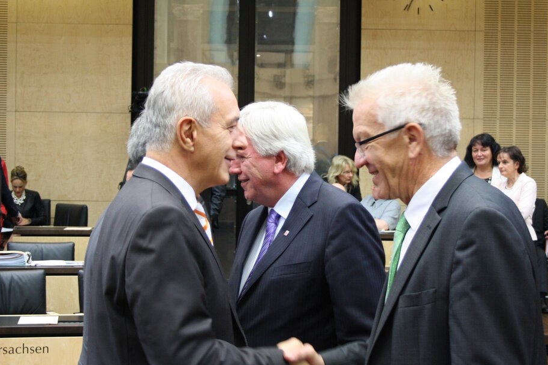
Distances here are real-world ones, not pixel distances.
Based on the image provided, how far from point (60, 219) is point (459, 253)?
7741mm

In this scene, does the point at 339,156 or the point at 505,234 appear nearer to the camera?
the point at 505,234

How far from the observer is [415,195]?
5.69 feet

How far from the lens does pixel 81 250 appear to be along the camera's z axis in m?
6.77

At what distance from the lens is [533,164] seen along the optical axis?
9294mm

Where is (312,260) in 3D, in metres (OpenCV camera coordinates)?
(0.12, 0.24, 2.21)

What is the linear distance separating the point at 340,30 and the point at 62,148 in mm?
3954

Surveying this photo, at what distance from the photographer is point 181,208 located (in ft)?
5.09

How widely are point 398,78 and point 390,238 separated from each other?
16.8 ft

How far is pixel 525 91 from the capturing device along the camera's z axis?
9323 millimetres

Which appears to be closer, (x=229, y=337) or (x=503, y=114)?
(x=229, y=337)

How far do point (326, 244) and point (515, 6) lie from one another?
8.08 metres

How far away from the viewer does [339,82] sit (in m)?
9.44

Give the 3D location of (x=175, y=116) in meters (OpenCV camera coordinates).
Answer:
(-0.24, -0.16, 1.71)

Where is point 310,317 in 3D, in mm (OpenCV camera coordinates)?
(113, 422, 2216)

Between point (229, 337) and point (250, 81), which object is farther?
point (250, 81)

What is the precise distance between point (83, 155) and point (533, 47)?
6042mm

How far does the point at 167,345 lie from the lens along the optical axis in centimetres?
145

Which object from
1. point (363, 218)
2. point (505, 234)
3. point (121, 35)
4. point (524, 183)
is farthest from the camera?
point (121, 35)

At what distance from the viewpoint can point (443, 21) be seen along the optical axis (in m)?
9.24

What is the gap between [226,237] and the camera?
9356 millimetres

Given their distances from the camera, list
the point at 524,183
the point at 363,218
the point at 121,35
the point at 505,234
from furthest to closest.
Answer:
the point at 121,35
the point at 524,183
the point at 363,218
the point at 505,234

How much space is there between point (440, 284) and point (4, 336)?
2.82 meters
